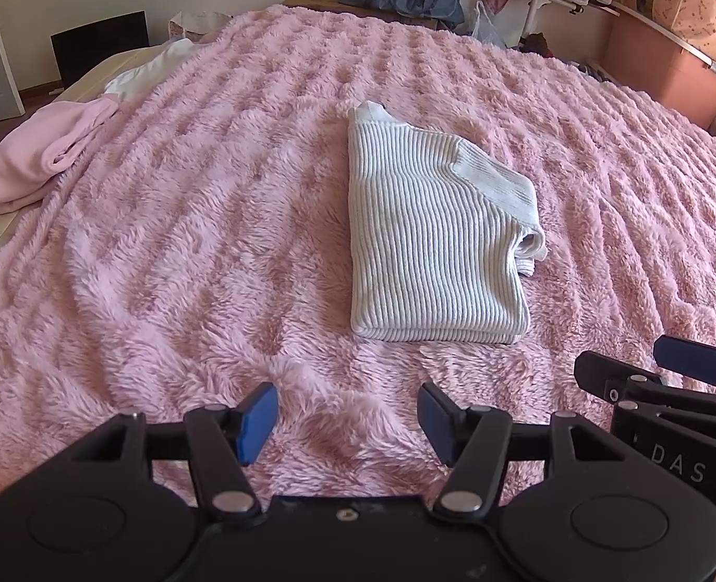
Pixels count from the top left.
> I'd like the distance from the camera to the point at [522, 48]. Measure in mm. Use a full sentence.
The point at [522, 48] appears at a camera distance of 1342 mm.
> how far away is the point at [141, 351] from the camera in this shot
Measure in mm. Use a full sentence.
The camera is separated from the point at [141, 351] by 268 mm.
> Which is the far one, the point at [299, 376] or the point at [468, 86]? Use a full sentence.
As for the point at [299, 376] and the point at [468, 86], the farther away is the point at [468, 86].
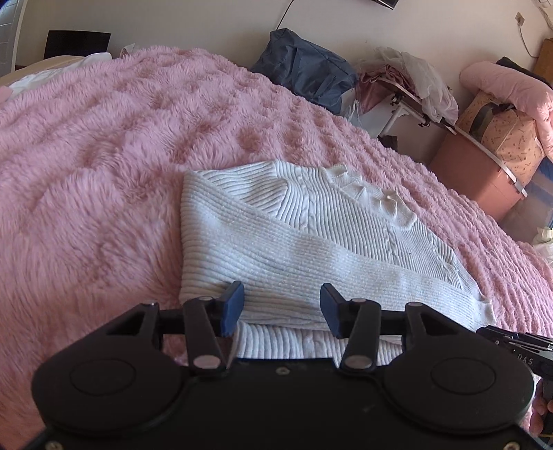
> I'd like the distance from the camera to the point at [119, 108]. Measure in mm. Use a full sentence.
The point at [119, 108] appears at a camera distance of 231 mm.
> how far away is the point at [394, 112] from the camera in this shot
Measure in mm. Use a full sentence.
The camera is separated from the point at [394, 112] by 1273 mm.
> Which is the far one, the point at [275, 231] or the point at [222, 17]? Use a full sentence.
As for the point at [275, 231] and the point at [222, 17], the farther away is the point at [222, 17].
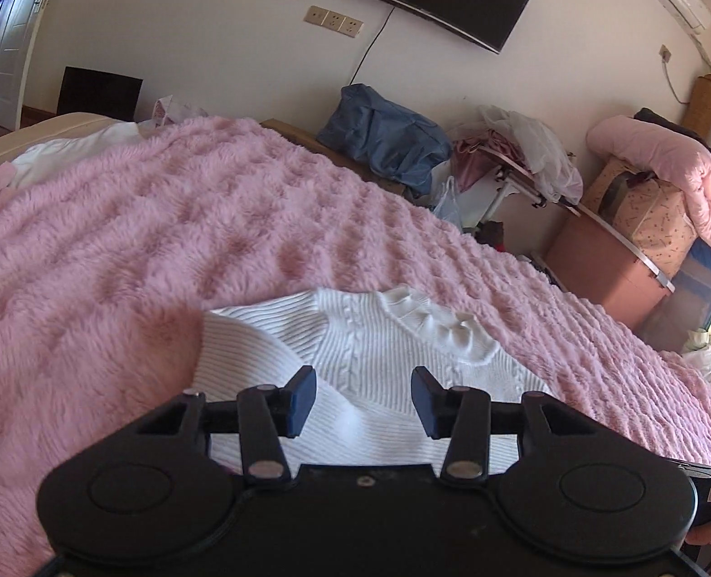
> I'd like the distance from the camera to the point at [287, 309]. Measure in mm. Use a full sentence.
The point at [287, 309] appears at a camera distance of 299 mm.
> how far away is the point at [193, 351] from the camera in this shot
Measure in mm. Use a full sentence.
The camera is separated from the point at [193, 351] by 225 mm.
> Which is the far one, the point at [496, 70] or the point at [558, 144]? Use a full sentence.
As for the point at [496, 70] and the point at [558, 144], the farther away is the point at [496, 70].
